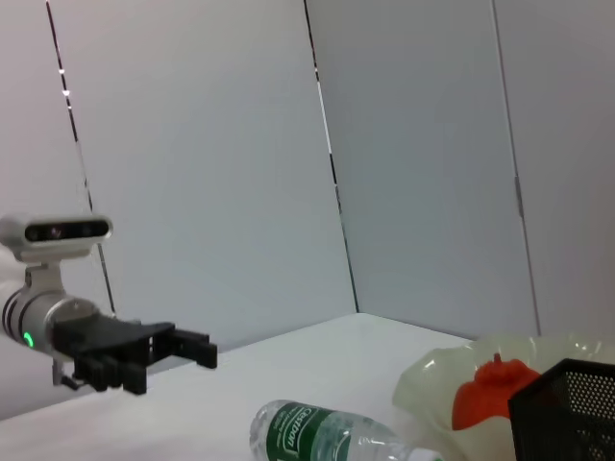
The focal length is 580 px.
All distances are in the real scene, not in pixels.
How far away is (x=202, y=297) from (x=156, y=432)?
309 millimetres

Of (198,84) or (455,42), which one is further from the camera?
(198,84)

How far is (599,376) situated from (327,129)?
72.0 centimetres

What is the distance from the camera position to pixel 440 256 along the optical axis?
82.6 centimetres

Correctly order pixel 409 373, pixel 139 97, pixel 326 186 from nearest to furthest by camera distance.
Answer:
pixel 409 373, pixel 139 97, pixel 326 186

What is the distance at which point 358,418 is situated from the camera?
0.47 m

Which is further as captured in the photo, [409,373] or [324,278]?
[324,278]

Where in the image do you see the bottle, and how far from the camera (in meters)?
(327, 434), 0.467 meters

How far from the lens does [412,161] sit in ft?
2.74

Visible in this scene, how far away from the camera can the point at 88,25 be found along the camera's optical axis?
0.87m

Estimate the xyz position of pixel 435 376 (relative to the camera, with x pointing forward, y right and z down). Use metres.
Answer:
(0.583, 0.121, 0.144)

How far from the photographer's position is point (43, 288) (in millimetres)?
531

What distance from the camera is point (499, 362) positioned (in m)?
0.51

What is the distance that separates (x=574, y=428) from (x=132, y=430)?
0.53 metres

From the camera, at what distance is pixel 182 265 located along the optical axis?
0.94 meters

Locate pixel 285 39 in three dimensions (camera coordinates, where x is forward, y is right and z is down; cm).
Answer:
(98.6, -4.8, -32.5)

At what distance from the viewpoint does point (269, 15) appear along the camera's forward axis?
0.97m

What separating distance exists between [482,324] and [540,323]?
98 mm
